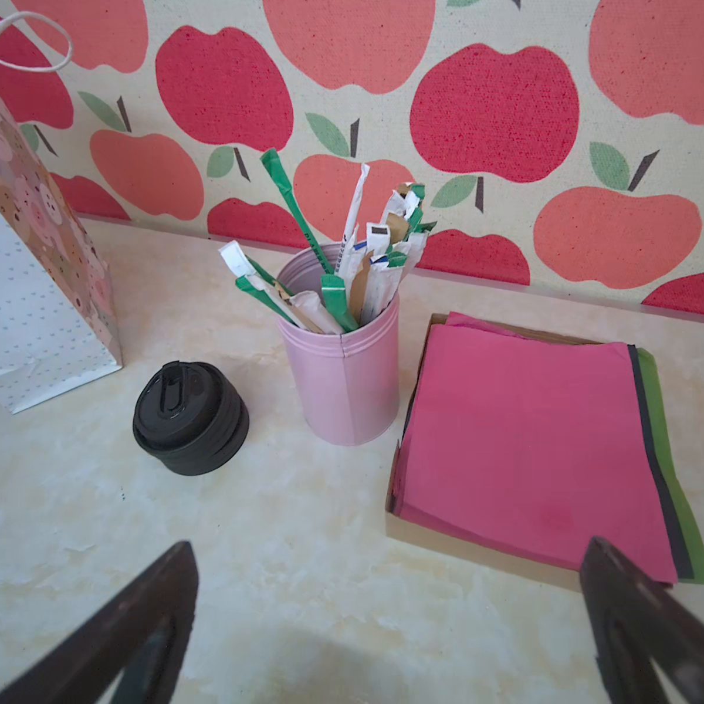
Pretend the robot grabs the pink tumbler and brings it to the lid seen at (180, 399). Does the gripper carry it left or right in the frame? Answer: Left
Would the gripper's fingertips stop short of the pink tumbler on a forward move of 40 centimetres? Answer: No
